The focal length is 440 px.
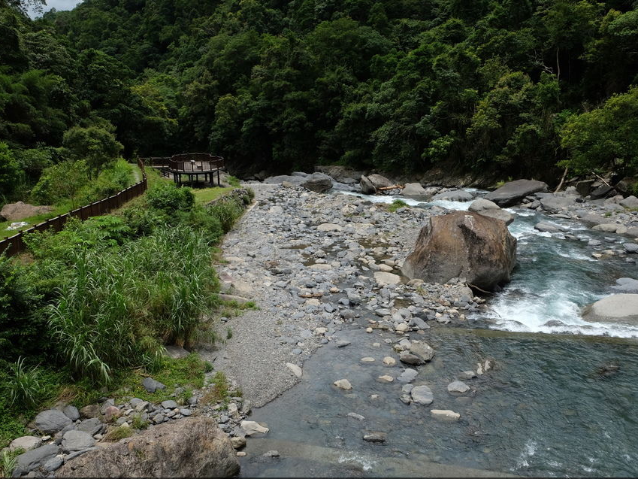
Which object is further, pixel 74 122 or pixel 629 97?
pixel 74 122

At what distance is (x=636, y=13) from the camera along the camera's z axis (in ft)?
82.9

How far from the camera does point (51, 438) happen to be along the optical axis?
22.2 ft

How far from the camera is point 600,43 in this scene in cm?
2688

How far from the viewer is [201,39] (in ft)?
204

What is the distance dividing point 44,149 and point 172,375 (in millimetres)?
21121

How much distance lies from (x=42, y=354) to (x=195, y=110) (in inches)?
1771

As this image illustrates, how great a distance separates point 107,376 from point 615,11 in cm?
3205

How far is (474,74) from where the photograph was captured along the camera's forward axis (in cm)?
3114

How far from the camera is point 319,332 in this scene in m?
11.0

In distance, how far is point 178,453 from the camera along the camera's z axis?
20.0 feet

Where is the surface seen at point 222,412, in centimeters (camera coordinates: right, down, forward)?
(-174, 311, 787)

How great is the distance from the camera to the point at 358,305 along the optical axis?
1264 centimetres

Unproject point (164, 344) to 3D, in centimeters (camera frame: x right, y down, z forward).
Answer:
(-336, 228, 945)

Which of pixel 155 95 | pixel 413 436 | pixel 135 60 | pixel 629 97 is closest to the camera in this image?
pixel 413 436

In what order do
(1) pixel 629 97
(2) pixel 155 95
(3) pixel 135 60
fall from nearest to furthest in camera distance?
(1) pixel 629 97, (2) pixel 155 95, (3) pixel 135 60

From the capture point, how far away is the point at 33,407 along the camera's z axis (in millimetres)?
7176

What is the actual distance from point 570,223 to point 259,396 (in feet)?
58.2

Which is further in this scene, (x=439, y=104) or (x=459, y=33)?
(x=459, y=33)

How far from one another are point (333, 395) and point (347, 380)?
561 mm

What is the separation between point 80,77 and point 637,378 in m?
42.3

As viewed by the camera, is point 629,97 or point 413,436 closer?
point 413,436

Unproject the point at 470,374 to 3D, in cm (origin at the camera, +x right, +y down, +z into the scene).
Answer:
(308, 275, 914)
